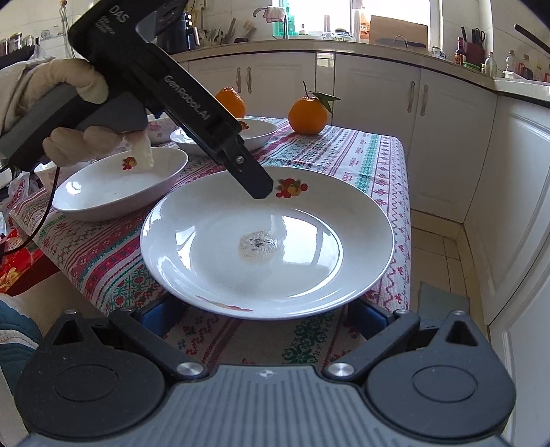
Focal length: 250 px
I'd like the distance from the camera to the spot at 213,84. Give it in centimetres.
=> 121.9
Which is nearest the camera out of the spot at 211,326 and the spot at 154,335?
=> spot at 154,335
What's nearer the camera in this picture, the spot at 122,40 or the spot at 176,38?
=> spot at 122,40
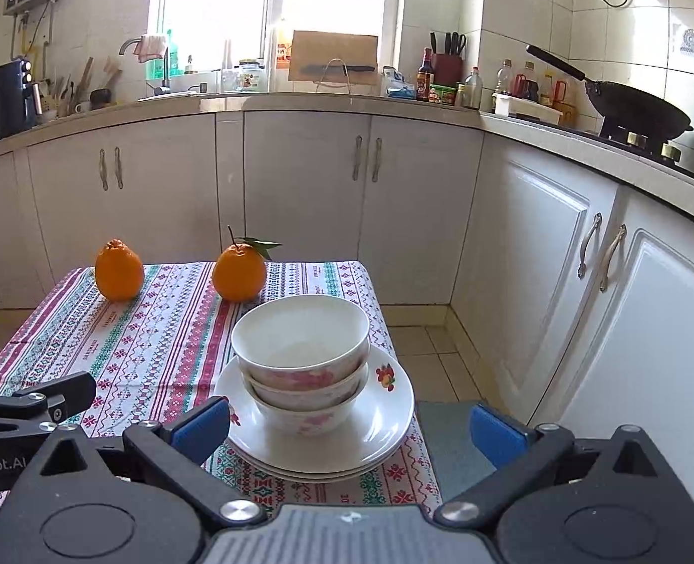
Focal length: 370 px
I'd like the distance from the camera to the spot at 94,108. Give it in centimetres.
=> 124.2
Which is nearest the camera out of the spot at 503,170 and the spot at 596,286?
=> spot at 596,286
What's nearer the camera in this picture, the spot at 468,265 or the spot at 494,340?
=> spot at 494,340
